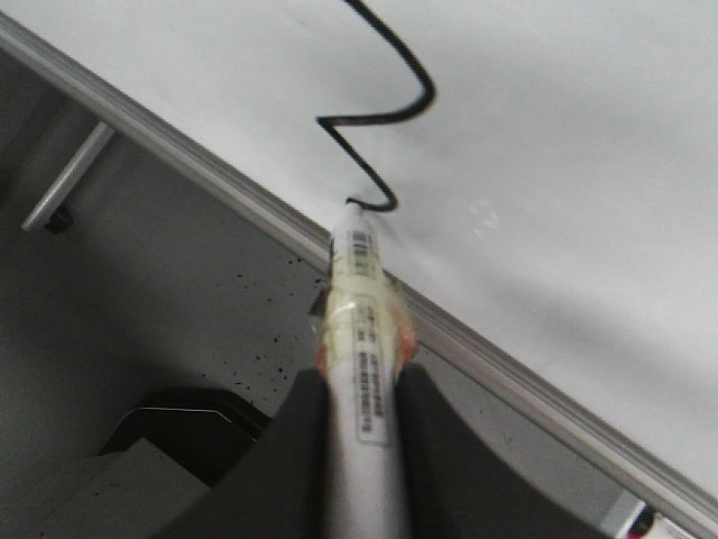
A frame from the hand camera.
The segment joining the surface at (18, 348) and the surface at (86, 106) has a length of 1.052 m.
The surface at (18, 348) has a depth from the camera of 1.085 m.
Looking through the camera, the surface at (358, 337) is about 0.118 m away.
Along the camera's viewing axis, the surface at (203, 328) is 1.061 m out.
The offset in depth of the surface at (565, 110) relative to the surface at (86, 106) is -0.103 m.
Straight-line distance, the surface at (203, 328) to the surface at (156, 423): 0.188 m.
